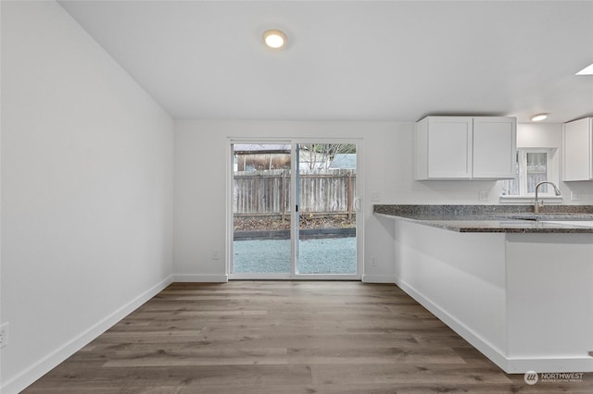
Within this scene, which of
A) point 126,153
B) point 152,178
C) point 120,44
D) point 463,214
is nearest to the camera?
point 120,44

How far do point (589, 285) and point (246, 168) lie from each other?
3283 mm

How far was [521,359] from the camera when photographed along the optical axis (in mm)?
1611

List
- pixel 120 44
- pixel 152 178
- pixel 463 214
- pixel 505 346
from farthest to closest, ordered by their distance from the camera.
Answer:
pixel 463 214
pixel 152 178
pixel 120 44
pixel 505 346

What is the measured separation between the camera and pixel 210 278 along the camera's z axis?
3.39m

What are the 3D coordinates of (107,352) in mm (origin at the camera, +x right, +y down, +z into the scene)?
(-1282, 1056, 1802)

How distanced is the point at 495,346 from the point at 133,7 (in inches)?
125

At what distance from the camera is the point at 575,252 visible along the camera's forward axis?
1605 mm

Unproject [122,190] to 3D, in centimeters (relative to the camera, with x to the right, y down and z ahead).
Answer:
(-151, -5, 232)

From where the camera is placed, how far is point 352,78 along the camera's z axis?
243cm

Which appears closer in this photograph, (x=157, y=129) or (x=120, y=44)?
(x=120, y=44)

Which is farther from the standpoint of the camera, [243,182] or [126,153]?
[243,182]

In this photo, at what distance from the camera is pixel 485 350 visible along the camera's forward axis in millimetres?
1787

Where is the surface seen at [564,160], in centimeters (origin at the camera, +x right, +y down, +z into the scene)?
(355, -48, 352)

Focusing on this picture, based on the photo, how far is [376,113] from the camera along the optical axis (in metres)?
3.21

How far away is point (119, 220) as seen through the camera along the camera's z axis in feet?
7.42

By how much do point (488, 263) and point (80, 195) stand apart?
9.19ft

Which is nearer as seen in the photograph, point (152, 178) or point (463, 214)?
point (152, 178)

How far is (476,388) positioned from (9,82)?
2.96 meters

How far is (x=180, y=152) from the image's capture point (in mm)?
3412

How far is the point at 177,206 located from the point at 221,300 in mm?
1360

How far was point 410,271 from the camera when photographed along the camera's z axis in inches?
118

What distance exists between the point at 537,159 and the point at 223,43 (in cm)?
424
